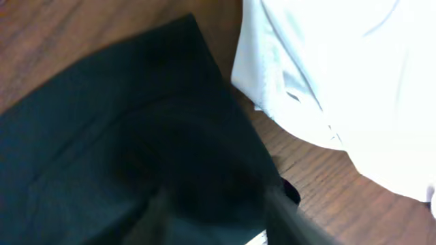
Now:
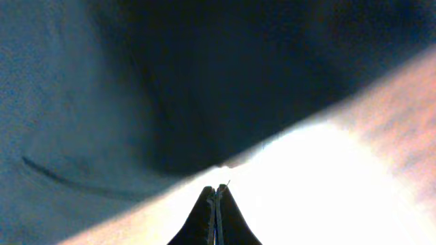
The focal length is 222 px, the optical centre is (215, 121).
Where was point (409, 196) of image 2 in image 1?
out of view
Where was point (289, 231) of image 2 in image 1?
out of view
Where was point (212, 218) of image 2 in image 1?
on the gripper
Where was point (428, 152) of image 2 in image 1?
out of view
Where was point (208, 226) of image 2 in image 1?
on the gripper
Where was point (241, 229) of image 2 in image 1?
on the gripper
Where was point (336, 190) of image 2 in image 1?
out of view
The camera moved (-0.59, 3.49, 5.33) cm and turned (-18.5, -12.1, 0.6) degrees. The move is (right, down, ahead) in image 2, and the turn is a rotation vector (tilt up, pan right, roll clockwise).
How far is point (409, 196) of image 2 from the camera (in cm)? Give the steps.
Same point in image 1: out of view, so can't triangulate
Estimated depth ≈ 9.7 cm
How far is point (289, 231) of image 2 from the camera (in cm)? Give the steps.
Same point in image 1: out of view, so can't triangulate
Estimated depth ≈ 11.7 cm
